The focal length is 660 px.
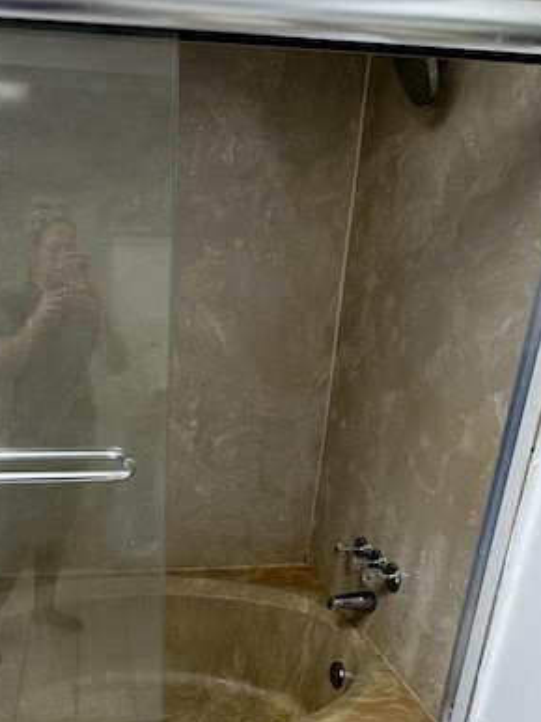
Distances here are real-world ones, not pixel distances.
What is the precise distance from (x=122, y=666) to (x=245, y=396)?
3.40ft

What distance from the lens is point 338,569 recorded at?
2.05 meters

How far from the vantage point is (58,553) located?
1448 millimetres

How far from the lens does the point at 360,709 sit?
4.75 ft

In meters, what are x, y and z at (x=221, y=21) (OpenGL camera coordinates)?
(-0.08, 0.46, -1.09)

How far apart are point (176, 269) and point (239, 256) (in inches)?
7.9

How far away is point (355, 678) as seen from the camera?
164 centimetres

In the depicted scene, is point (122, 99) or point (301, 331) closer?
point (122, 99)

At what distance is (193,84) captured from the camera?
7.01 feet

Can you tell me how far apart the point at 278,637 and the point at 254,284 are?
113cm

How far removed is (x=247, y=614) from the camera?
81.3 inches

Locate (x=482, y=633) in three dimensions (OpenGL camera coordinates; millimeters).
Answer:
(440, -573, -1370)

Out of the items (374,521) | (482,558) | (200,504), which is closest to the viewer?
(482,558)

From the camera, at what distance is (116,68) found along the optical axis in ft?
4.13

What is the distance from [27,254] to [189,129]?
96 centimetres

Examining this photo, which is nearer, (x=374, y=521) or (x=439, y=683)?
(x=439, y=683)

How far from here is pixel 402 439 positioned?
178 centimetres

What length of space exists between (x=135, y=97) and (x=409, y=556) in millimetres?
1165

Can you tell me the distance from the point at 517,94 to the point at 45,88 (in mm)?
884

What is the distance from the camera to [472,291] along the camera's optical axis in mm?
1567

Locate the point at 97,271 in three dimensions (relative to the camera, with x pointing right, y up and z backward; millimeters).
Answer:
(-348, 165, -1357)

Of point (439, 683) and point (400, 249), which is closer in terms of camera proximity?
point (439, 683)

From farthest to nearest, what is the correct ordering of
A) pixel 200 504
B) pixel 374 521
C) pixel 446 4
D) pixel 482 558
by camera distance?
pixel 200 504, pixel 374 521, pixel 482 558, pixel 446 4
